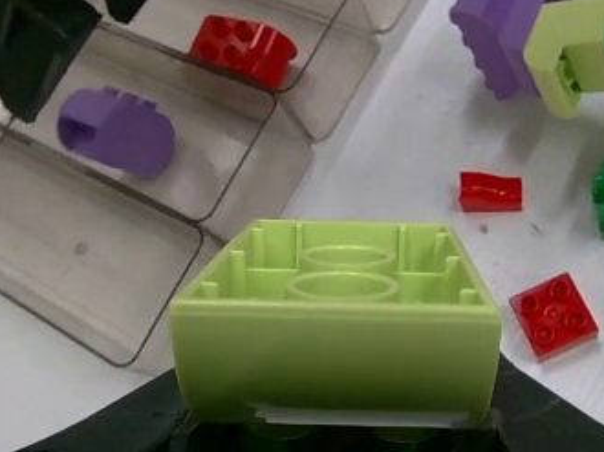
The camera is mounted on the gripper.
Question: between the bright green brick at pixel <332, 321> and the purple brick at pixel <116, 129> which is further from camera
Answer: It would be the purple brick.

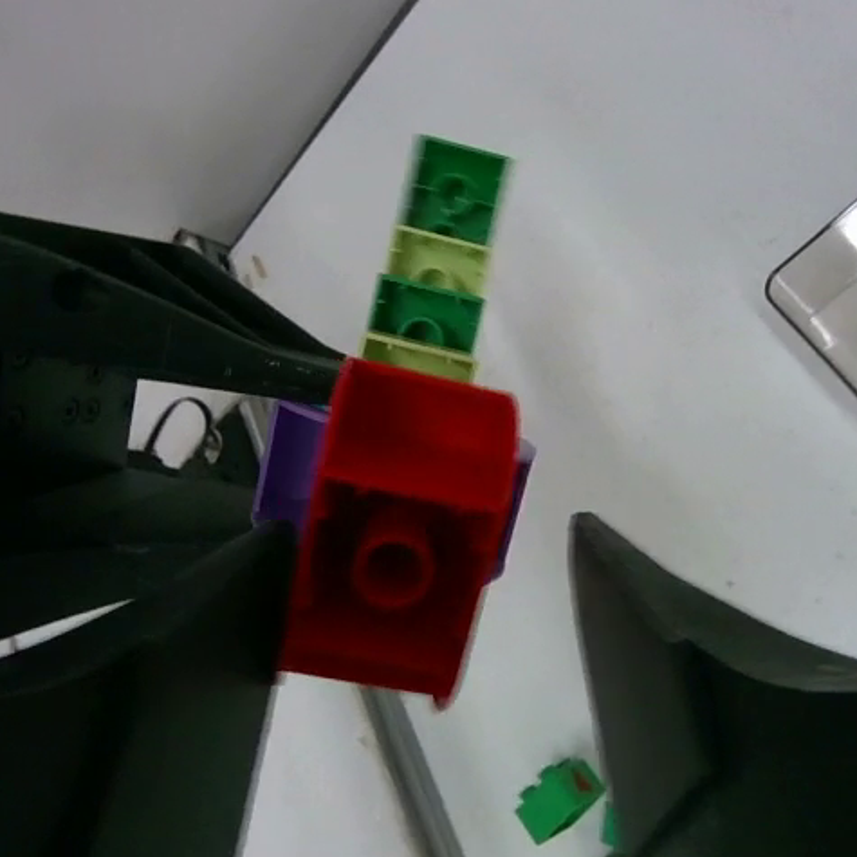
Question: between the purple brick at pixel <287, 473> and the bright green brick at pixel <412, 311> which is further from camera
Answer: It would be the purple brick.

